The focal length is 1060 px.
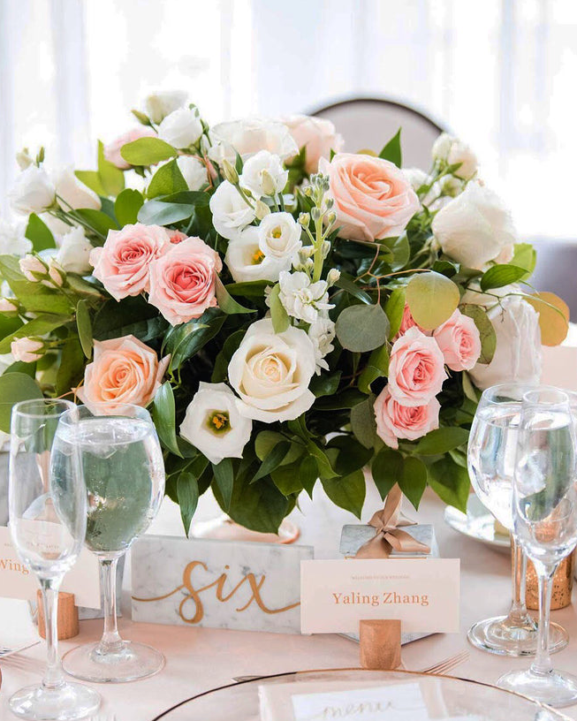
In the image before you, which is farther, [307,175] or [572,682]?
[307,175]

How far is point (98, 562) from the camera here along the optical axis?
101 cm

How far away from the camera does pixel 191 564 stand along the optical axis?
105cm

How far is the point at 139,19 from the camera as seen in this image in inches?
147

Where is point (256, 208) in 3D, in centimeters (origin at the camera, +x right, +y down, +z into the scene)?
(-3, -14, 101)

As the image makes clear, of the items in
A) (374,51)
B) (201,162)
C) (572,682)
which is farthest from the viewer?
(374,51)

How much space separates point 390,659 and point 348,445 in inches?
8.9

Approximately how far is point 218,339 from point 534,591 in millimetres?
413

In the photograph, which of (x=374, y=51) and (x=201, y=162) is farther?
(x=374, y=51)

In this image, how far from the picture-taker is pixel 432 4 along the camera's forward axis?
365 centimetres

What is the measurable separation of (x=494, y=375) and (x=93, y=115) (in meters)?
3.03

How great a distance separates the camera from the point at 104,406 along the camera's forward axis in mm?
1014

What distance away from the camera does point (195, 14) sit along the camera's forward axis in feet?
12.2

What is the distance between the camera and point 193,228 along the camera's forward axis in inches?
43.3

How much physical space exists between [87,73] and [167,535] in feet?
9.82

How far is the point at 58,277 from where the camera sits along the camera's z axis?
1.09 metres

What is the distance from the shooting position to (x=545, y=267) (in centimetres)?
381

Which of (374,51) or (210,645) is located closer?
(210,645)

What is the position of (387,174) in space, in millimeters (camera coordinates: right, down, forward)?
(98, -185, 1057)

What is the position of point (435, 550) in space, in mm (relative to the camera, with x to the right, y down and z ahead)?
(145, 188, 1049)

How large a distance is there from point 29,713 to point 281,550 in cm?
28

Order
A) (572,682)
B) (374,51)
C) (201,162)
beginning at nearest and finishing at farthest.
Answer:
(572,682) < (201,162) < (374,51)

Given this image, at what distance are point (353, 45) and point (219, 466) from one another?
9.51 feet
